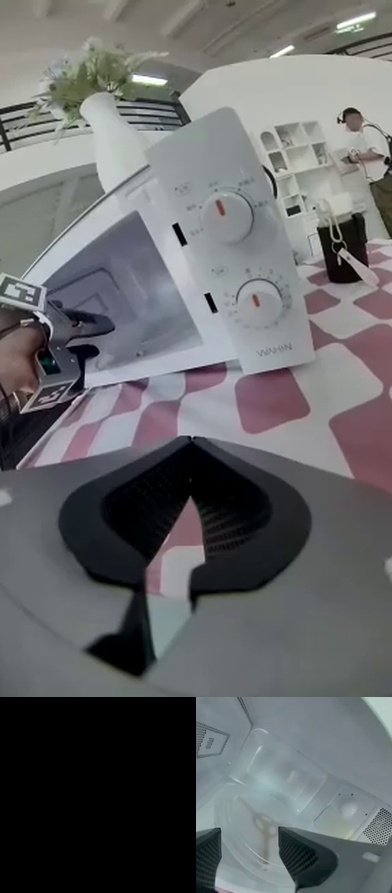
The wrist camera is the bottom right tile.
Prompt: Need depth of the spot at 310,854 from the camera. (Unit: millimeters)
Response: It's about 66 mm away.

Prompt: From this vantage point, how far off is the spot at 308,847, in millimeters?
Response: It's roughly 67 mm from the lens.

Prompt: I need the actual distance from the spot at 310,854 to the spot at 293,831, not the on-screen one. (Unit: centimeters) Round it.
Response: approx 3 cm

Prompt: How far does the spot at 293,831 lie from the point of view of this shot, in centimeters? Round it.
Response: The camera is 9 cm from the spot at 293,831.

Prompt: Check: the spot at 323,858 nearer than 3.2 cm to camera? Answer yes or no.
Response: no

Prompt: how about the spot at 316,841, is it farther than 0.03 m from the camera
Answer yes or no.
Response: yes

